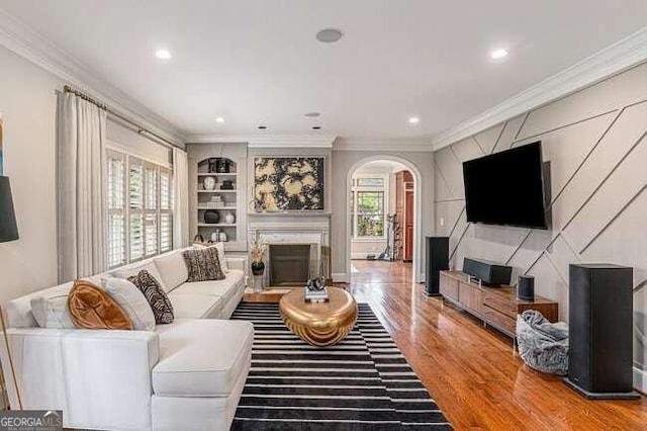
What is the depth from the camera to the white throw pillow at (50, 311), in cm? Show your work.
Opposite edges: (31, 300), (75, 327)
Physical size across the view ≈ 32.8 cm
Apparent size = sqrt((75 - 31)^2 + (327 - 300)^2) = 52 px
Focal length ≈ 360 px
Depth = focal length * physical size / apparent size = 360 * 32.8 / 52 = 227.1 cm
